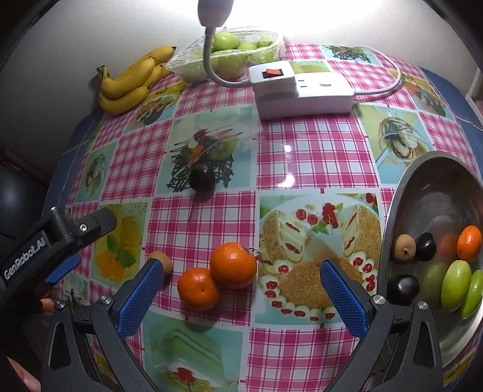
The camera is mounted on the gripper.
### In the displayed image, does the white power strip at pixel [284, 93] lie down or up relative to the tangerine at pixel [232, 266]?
up

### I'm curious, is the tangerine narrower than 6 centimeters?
yep

